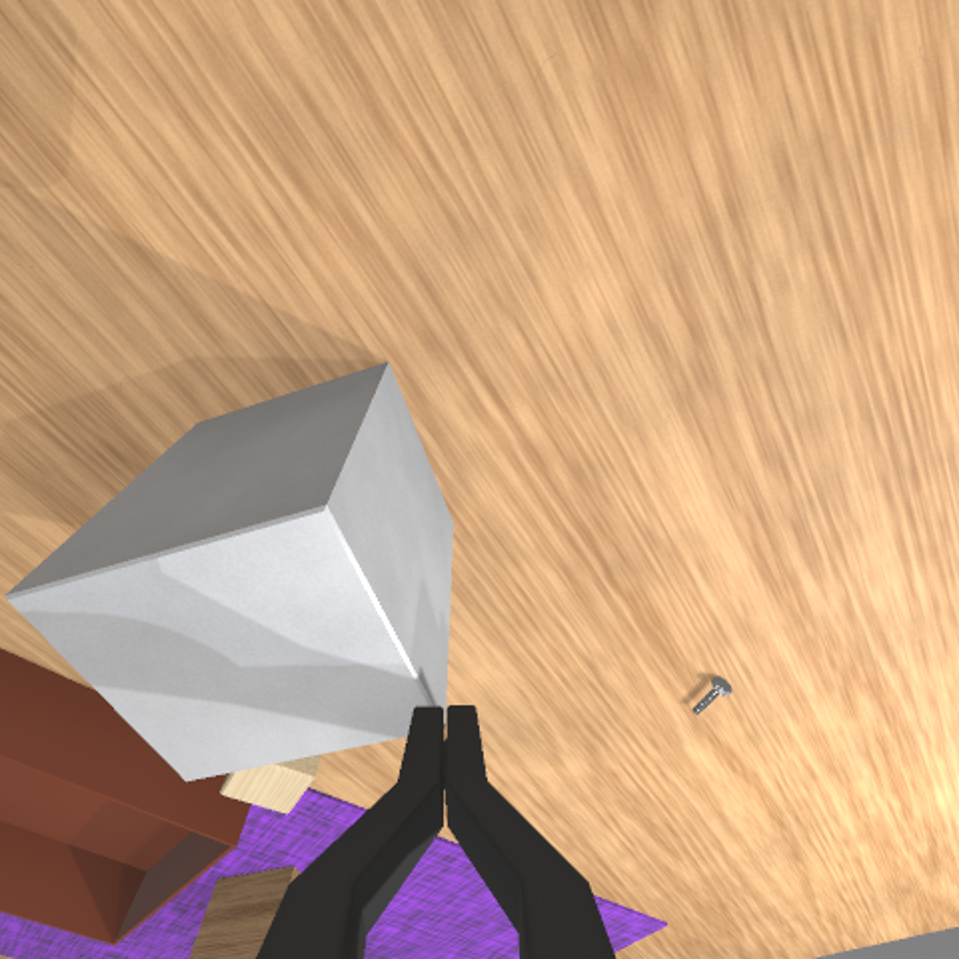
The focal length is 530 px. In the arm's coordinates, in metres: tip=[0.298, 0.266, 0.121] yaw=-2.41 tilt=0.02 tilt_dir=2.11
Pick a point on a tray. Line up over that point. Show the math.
Tray: at (12, 812)
Going straight down, the gripper lands at: (454, 512)
Error right in the image ≈ -0.270 m
Error up in the image ≈ -0.205 m
Image right, in the arm's axes = (cos(yaw), sin(yaw)) = (cos(-2.41), sin(-2.41)) = (-0.744, -0.668)
Image up, in the arm's axes = (-sin(yaw), cos(yaw)) = (0.668, -0.744)
Move = error right · image right + error up · image up = -0.270 · (-0.744, -0.668) + (-0.205) · (0.668, -0.744) = (0.064, 0.333) m
Goal = tip + move = (0.298, 0.266) + (0.064, 0.333) = (0.362, 0.599) m
Distance to move = √(0.064² + 0.333²) = 0.339 m
Lined up before the move (within 0.02 m)? 0.339 ≥ 0.02, so no
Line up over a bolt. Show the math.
Bolt: at (712, 696)
Going straight down, the gripper lands at: (454, 512)
Error right in the image ≈ 0.125 m
Error up in the image ≈ -0.107 m
Image right, in the arm's axes = (cos(yaw), sin(yaw)) = (cos(-2.41), sin(-2.41)) = (-0.744, -0.668)
Image up, in the arm's axes = (-sin(yaw), cos(yaw)) = (0.668, -0.744)
Move = error right · image right + error up · image up = 0.125 · (-0.744, -0.668) + (-0.107) · (0.668, -0.744) = (-0.164, -0.004) m
Goal = tip + move = (0.298, 0.266) + (-0.164, -0.004) = (0.134, 0.262) m
Distance to move = √((-0.164)² + (-0.004)²) = 0.164 m
Lined up before the move (within 0.02 m)? 0.164 ≥ 0.02, so no
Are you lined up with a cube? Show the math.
Cube: at (240, 914)
Going straight down, the gripper lands at: (454, 512)
Error right in the image ≈ -0.143 m
Error up in the image ≈ -0.284 m
Image right, in the arm's axes = (cos(yaw), sin(yaw)) = (cos(-2.41), sin(-2.41)) = (-0.744, -0.668)
Image up, in the arm's axes = (-sin(yaw), cos(yaw)) = (0.668, -0.744)
Move = error right · image right + error up · image up = -0.143 · (-0.744, -0.668) + (-0.284) · (0.668, -0.744) = (-0.083, 0.307) m
Goal = tip + move = (0.298, 0.266) + (-0.083, 0.307) = (0.215, 0.573) m
Distance to move = √((-0.083)² + 0.307²) = 0.318 m
Lined up (within 0.02 m)? 0.318 ≥ 0.02, so no
